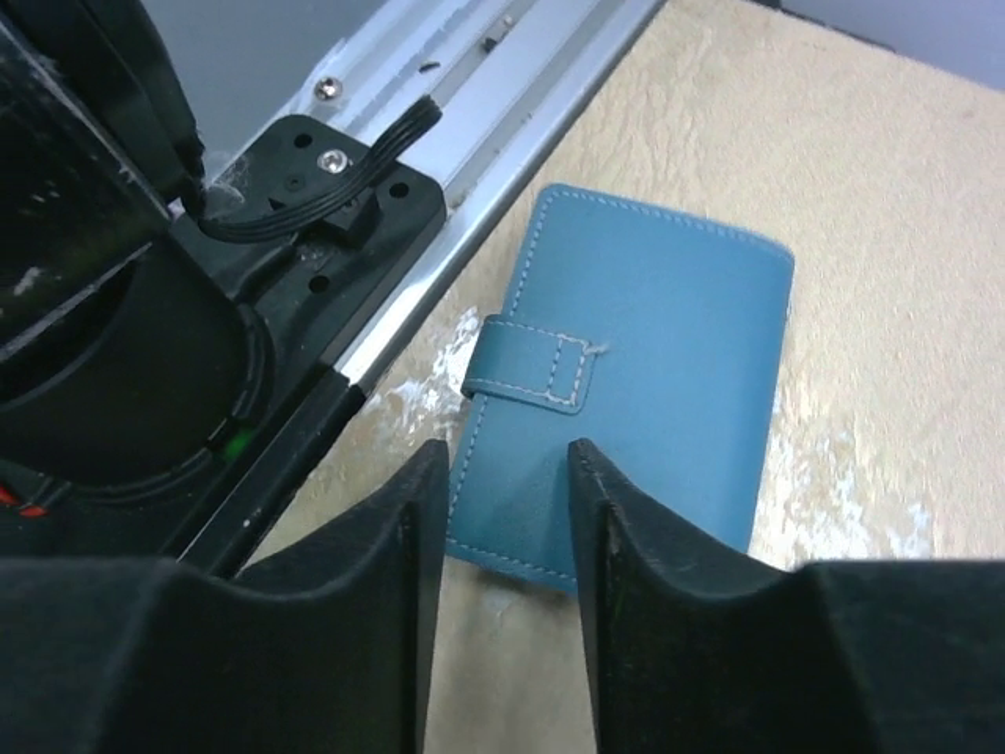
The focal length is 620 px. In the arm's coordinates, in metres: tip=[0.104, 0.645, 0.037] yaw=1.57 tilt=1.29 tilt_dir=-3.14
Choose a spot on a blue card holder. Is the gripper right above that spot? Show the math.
Blue card holder: pixel (633, 341)
Going straight down, the gripper lands at: (508, 450)
Offset right in the image ≈ 0.031 m
Offset up in the image ≈ 0.025 m
Image right, in the arm's axes = (cos(yaw), sin(yaw)) = (cos(1.57), sin(1.57)) = (0.001, 1.000)
Image up, in the arm's axes = (-sin(yaw), cos(yaw)) = (-1.000, 0.001)
Move = offset right × image right + offset up × image up = 0.031 × (0.001, 1.000) + 0.025 × (-1.000, 0.001) = (-0.025, 0.031) m
New position = tip + move = (0.104, 0.645) + (-0.025, 0.031) = (0.079, 0.676) m
Distance to move = √((-0.025)² + 0.031²) = 0.040 m
Lined up (within 0.02 m)? 0.040 ≥ 0.02, so no
